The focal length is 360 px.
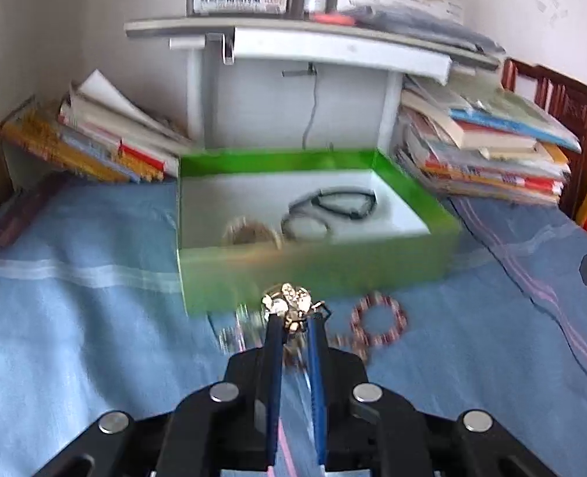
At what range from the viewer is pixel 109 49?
49.7 centimetres

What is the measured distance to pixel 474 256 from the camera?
0.42 m

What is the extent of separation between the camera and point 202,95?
52.8 cm

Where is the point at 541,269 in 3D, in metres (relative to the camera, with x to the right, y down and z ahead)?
(0.337, 0.044, 0.402)

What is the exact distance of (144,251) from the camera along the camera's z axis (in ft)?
1.23

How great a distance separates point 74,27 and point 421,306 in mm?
675

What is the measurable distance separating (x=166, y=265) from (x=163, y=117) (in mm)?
351

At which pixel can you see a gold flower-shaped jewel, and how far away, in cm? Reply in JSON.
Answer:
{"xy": [288, 304], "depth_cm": 13.7}

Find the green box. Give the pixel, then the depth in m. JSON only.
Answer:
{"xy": [316, 265], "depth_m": 0.307}

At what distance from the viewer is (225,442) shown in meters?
0.06

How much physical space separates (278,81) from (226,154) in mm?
253

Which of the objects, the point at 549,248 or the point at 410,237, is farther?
the point at 549,248

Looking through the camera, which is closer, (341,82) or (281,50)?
(281,50)

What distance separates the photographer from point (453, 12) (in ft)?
1.55

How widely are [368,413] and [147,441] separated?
0.153 feet

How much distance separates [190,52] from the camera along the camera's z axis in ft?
1.58

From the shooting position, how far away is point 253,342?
293 mm

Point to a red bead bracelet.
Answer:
(378, 323)

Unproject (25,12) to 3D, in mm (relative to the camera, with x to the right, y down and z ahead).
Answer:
(-445, -373, 377)

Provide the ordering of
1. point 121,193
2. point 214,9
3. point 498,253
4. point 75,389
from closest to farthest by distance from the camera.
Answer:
point 75,389 < point 214,9 < point 498,253 < point 121,193
